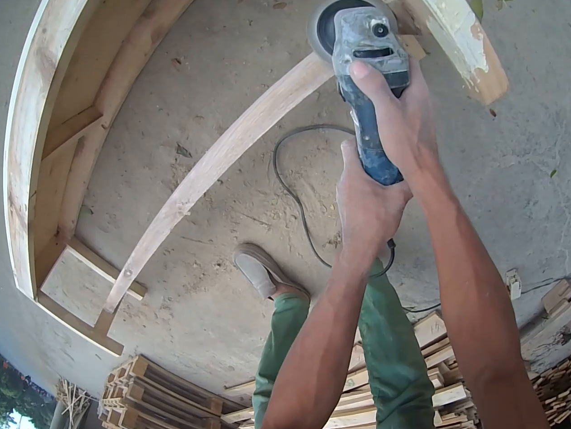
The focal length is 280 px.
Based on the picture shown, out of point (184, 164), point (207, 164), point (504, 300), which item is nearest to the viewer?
point (504, 300)

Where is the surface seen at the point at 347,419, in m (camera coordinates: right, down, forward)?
(0.258, 0.901, 0.957)

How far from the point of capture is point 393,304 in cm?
47.2

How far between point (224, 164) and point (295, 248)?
0.37m

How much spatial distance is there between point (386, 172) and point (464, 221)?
0.333 feet

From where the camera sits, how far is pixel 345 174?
30.6 centimetres

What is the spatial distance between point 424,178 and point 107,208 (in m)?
0.84

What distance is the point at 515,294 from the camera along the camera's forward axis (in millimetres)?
649

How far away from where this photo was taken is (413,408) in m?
0.29

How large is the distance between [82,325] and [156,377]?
0.93 meters

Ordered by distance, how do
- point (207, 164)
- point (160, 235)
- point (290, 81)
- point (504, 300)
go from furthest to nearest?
point (160, 235)
point (207, 164)
point (290, 81)
point (504, 300)

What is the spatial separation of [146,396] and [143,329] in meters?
0.49

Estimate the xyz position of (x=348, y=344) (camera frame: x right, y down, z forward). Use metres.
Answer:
(0.069, 0.145, 0.281)

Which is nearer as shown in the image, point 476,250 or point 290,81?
point 476,250

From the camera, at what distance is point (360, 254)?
27.8 cm

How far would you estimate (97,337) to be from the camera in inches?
27.74

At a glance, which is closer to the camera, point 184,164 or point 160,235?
point 160,235

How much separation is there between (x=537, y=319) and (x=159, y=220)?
152.8cm

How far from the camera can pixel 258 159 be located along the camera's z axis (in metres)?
0.60

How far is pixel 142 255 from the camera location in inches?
22.90

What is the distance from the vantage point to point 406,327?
0.43 metres

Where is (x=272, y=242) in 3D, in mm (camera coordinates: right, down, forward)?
(-35, 74, 736)

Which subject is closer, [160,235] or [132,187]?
[160,235]
